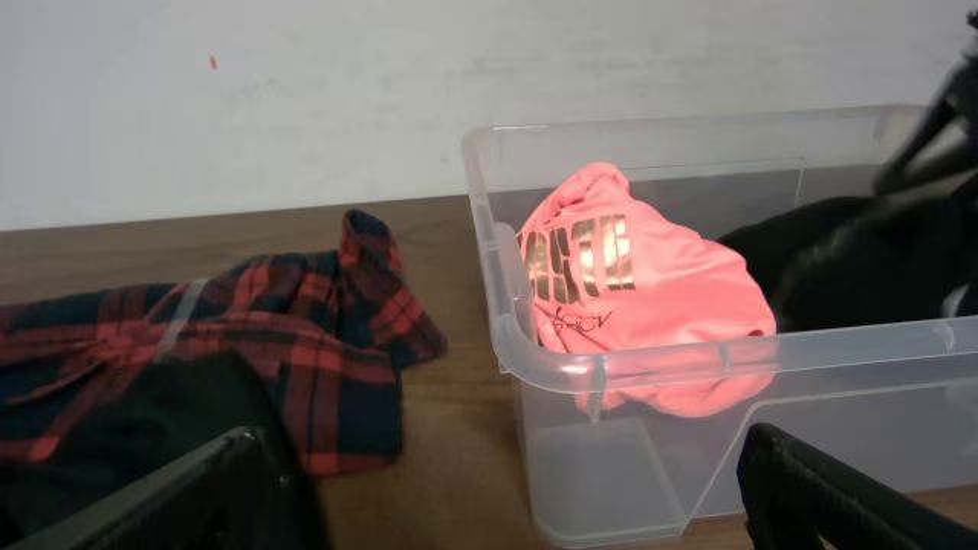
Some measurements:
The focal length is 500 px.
Q1. Still short of the dark garment located at (x=188, y=402) after the jaws advance 300 mm straight ahead?
A) No B) Yes
A1. A)

Q2. L/R offset to the plaid cloth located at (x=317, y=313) from the tips?
A) left: 119 mm B) right: 119 mm
A2. A)

Q3. Looking at the gripper, is the dark garment located at (x=188, y=402) off to its left or its right?
A) left B) right
A3. A)

Q4. Would moving the gripper 400 mm in its pointing direction leave it still before the plaid cloth?
A) No B) Yes
A4. A)

